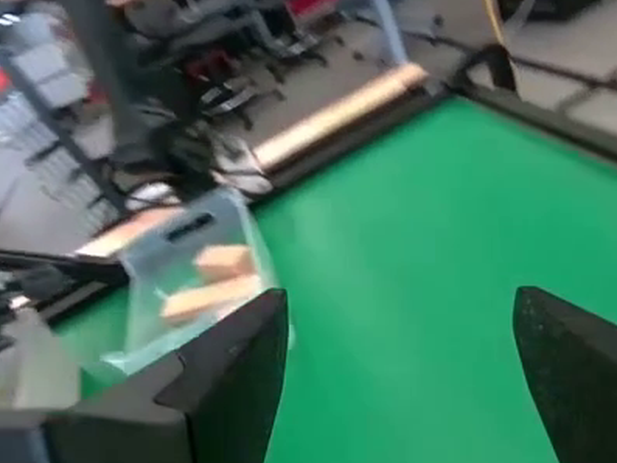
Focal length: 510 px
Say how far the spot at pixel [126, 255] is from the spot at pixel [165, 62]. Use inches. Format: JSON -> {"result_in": 125.1}
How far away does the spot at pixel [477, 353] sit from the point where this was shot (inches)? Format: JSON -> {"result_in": 13.6}
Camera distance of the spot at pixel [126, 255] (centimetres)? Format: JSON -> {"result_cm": 52.3}
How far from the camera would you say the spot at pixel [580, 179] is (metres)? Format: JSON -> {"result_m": 0.430}
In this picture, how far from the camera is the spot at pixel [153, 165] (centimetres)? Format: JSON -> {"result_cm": 56.6}
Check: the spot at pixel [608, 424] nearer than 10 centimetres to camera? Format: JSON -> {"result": true}
